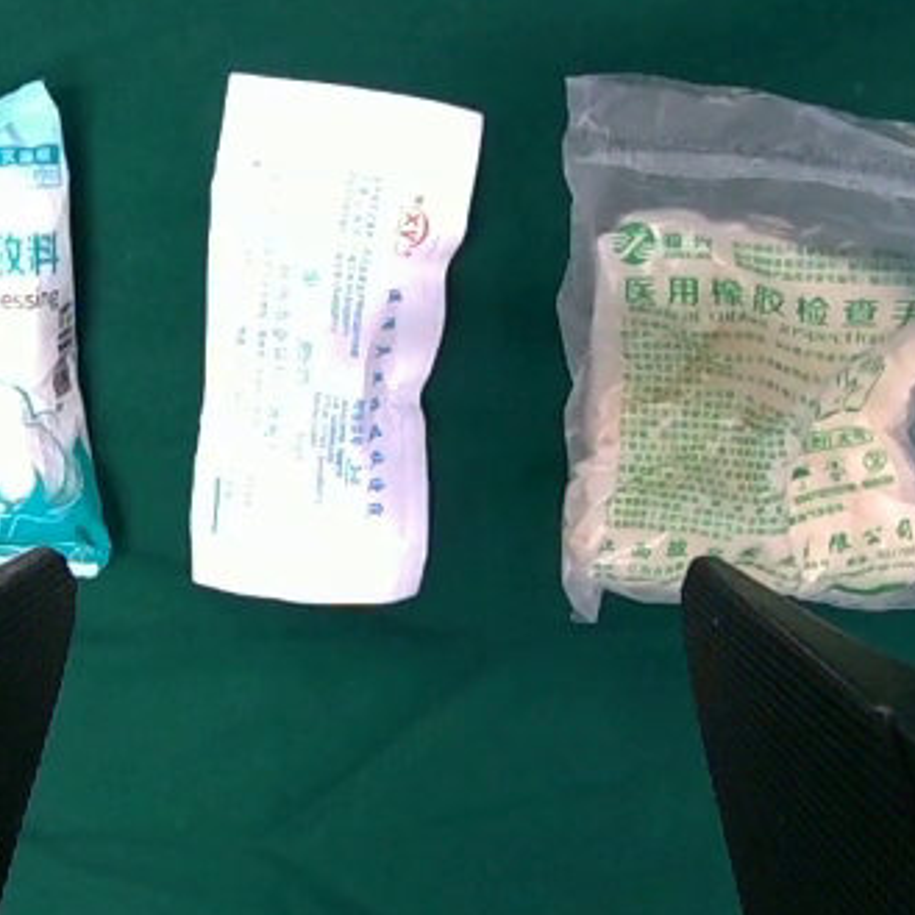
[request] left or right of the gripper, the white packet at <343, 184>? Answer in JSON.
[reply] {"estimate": "left"}
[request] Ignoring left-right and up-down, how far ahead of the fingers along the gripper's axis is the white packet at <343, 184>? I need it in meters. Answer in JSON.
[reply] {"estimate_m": 0.102}
